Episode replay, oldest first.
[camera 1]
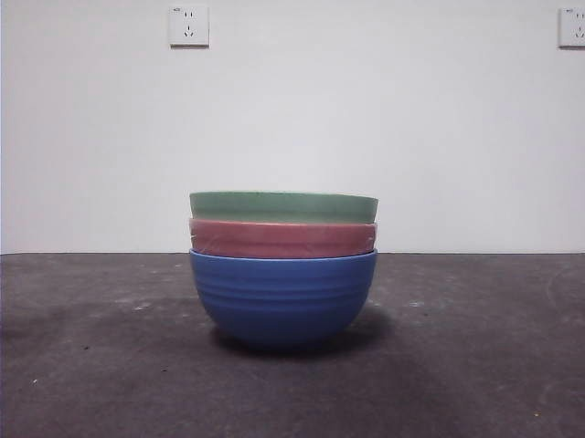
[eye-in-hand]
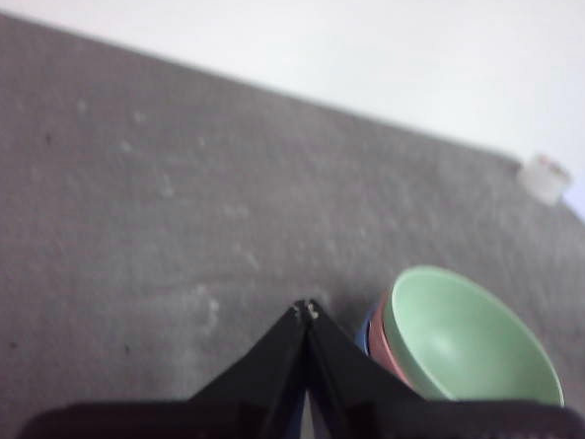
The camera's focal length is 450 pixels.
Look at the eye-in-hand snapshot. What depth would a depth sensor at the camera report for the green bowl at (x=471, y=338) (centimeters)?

40.9 cm.

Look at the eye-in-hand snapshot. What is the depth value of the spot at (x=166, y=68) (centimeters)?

72.0 cm.

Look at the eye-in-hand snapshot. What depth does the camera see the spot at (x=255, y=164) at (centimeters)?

61.4 cm.

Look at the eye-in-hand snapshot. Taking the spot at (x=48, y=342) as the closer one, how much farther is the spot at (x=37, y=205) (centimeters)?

8.7 cm.

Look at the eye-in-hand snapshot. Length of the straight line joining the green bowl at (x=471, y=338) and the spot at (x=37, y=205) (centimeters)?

41.1 cm.

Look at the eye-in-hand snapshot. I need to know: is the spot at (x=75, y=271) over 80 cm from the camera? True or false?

False.

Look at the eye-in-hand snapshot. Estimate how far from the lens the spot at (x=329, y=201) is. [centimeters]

62.3 cm.

